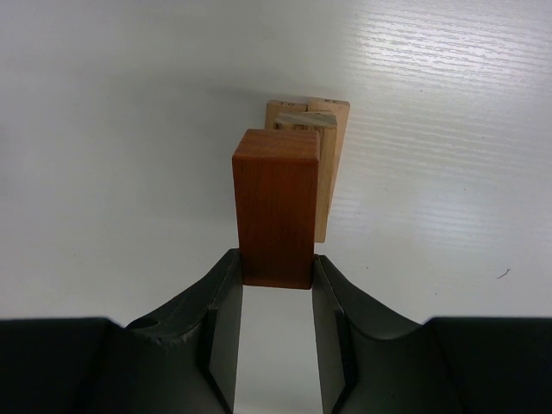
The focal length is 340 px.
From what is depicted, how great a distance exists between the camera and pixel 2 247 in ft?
0.99

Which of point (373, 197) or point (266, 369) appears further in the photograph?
point (266, 369)

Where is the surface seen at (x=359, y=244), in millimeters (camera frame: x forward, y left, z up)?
(257, -58, -25)

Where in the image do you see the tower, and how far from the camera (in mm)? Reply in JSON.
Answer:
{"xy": [332, 129], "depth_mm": 148}

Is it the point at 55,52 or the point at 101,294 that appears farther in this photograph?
the point at 101,294

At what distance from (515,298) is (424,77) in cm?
18.8

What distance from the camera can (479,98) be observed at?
202 mm

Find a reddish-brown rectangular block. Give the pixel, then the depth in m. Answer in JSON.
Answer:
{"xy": [276, 203], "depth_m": 0.123}

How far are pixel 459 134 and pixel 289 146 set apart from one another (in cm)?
14.3

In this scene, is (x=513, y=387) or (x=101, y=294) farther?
(x=101, y=294)

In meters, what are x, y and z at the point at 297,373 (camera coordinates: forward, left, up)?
(0.331, -0.015, -0.160)

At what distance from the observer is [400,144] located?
0.721 ft

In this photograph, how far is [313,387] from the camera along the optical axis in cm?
33.8

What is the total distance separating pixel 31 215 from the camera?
0.28m

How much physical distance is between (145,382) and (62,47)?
0.802 feet

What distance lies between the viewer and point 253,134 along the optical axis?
13.2cm

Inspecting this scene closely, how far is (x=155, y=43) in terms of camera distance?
0.21 metres

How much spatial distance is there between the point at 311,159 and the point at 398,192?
14.0cm

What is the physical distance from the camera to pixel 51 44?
0.712 ft
